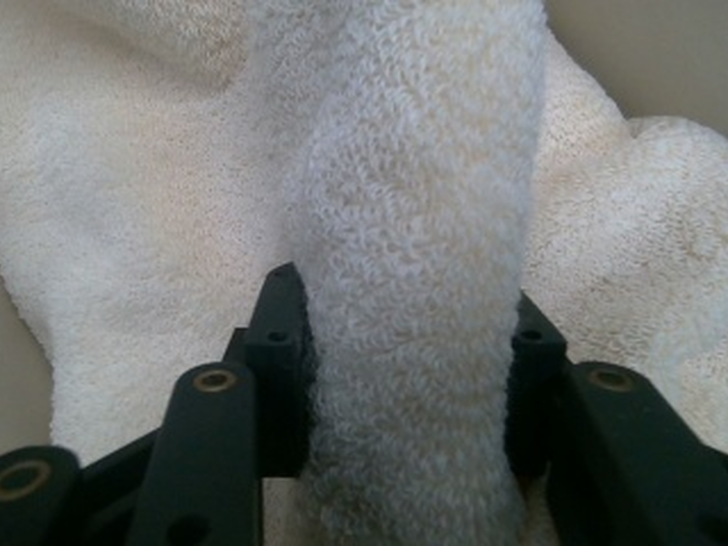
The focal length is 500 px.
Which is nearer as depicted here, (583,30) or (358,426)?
(358,426)

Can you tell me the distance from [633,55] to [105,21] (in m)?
0.135

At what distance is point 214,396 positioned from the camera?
0.066 m

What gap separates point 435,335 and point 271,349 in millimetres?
24

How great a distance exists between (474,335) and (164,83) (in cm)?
9.0

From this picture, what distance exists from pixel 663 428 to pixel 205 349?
84mm

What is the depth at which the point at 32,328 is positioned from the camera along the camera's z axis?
0.414ft

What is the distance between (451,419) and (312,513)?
0.027 metres

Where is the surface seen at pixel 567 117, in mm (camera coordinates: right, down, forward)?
(51, -40, 129)

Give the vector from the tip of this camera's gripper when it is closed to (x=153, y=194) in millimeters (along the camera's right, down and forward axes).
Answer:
(-52, -26, 1)

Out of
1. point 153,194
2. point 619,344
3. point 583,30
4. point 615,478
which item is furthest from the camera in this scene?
point 583,30

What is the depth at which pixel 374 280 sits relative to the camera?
0.243 feet

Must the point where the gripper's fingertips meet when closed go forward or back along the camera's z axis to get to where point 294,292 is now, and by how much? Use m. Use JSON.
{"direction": "back", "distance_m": 0.024}

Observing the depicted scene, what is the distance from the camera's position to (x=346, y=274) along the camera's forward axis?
7.6 centimetres

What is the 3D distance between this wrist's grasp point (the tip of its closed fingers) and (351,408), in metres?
0.041

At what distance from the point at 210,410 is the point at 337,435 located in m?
0.022

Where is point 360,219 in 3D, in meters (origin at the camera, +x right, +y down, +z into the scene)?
(-0.001, -0.008, 0.075)

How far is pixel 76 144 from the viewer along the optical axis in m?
0.123

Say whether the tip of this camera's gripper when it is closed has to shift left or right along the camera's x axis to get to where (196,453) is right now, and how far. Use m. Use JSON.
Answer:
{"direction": "left", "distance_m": 0.021}

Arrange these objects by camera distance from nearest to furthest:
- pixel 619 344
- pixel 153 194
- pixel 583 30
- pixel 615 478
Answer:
pixel 615 478
pixel 619 344
pixel 153 194
pixel 583 30

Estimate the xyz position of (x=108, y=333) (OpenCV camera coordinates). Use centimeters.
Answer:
(-5.9, 1.4, 10.9)

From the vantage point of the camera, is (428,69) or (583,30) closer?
(428,69)

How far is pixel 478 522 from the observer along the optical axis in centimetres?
7.4

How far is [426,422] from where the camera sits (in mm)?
74

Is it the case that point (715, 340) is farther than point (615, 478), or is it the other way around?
point (715, 340)

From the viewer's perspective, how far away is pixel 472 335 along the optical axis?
7.3cm

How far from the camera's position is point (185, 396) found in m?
0.066
